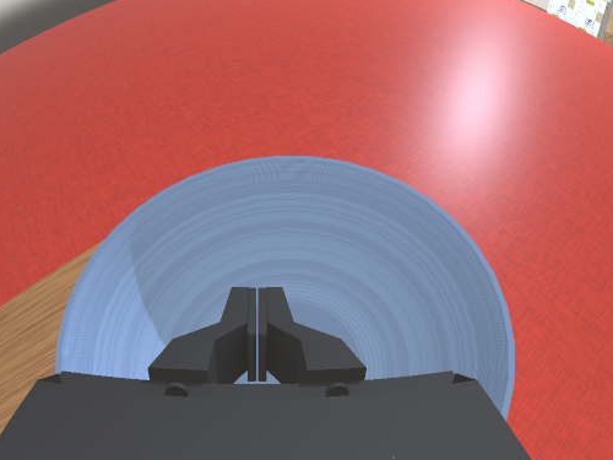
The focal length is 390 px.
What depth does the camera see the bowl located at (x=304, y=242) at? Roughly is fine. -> 22 centimetres
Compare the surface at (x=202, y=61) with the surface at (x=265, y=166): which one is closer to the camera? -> the surface at (x=265, y=166)
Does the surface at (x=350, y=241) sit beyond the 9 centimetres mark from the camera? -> yes
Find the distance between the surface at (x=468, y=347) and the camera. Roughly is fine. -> 16 centimetres
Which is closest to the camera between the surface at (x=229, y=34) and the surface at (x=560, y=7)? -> the surface at (x=229, y=34)
